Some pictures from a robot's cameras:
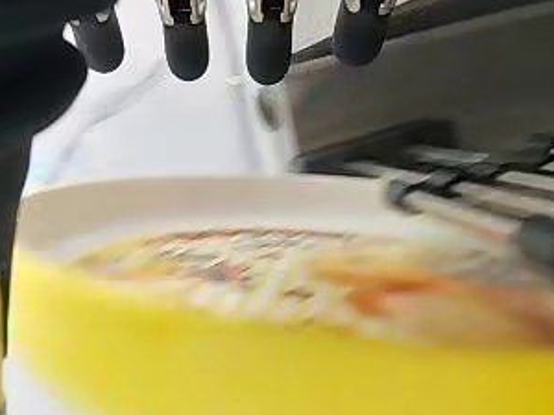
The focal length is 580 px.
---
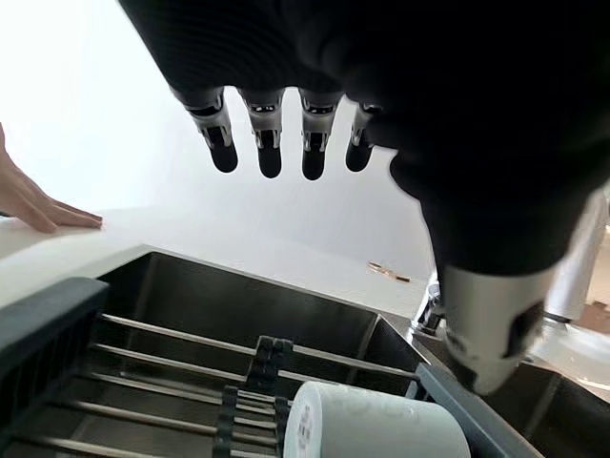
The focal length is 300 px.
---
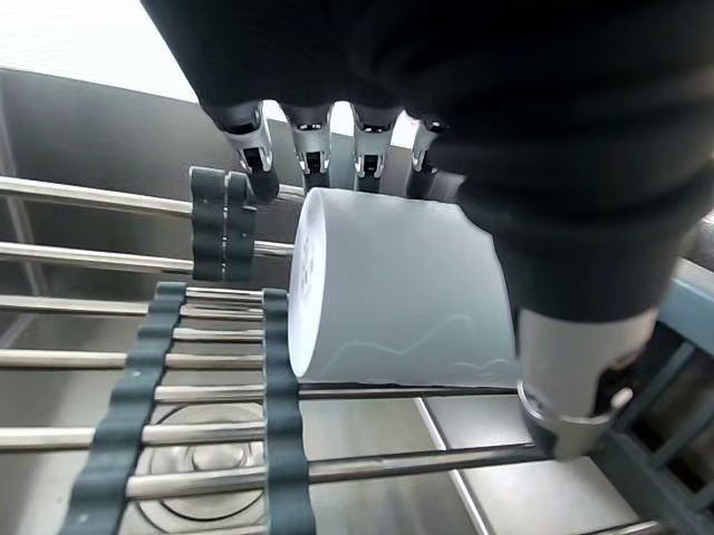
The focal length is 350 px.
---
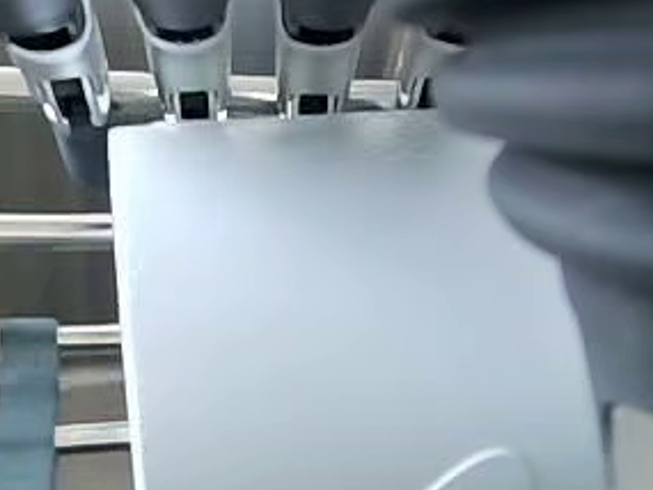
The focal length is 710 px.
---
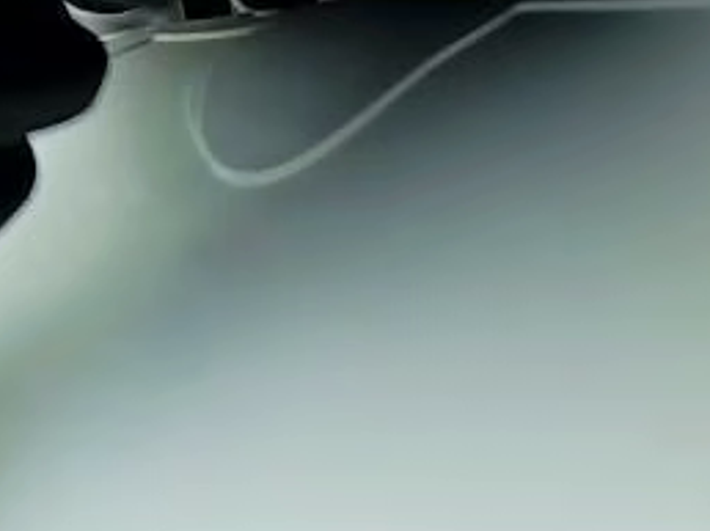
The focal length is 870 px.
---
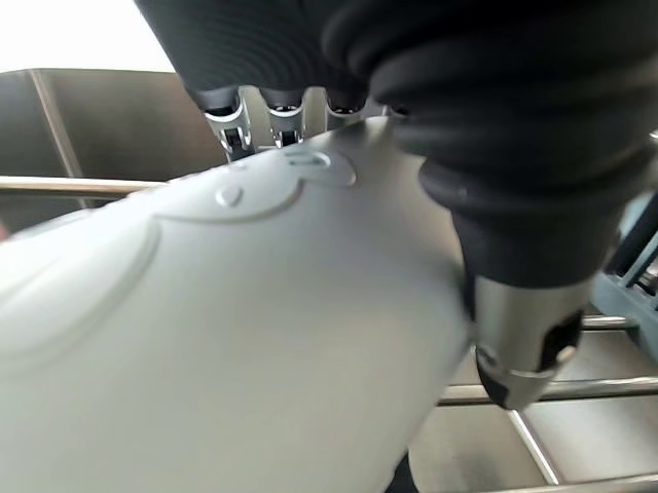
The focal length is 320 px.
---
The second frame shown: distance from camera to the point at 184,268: 17.9 in
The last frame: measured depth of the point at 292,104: 5.5 in
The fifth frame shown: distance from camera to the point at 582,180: 3.0 in
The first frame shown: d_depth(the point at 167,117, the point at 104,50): 14.0 in
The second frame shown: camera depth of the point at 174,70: 3.2 in
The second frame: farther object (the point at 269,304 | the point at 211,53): The point at 269,304
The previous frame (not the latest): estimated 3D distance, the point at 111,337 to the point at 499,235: 1.6 in
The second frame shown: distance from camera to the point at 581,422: 17.3 in
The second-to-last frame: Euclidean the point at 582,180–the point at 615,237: 0.2 in
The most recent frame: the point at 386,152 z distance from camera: 3.8 in
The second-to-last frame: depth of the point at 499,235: 3.1 in
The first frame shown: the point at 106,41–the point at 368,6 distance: 2.9 in
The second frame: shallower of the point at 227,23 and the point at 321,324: The point at 227,23
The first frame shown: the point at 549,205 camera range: 6.9 in
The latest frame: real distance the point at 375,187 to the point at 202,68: 2.1 in
